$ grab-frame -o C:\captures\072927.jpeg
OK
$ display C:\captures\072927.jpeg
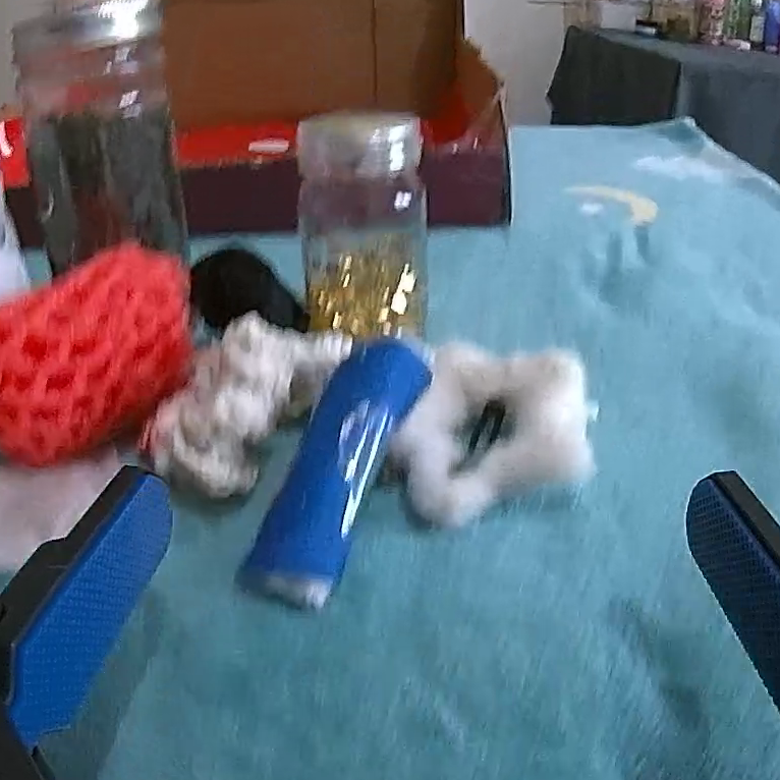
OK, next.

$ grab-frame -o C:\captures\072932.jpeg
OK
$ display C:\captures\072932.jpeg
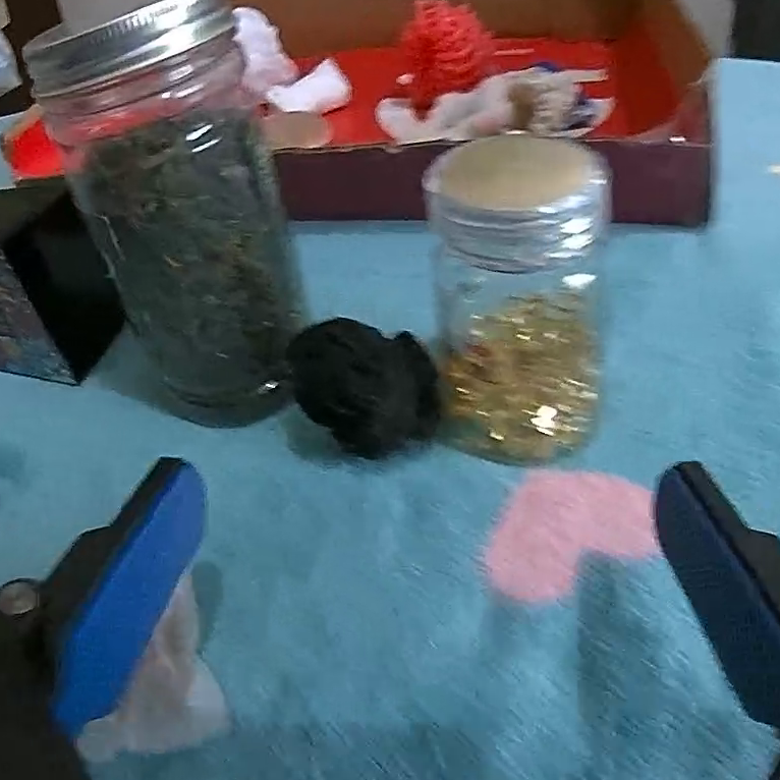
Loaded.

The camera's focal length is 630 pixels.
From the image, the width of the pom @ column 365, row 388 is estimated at 3.7 centimeters.
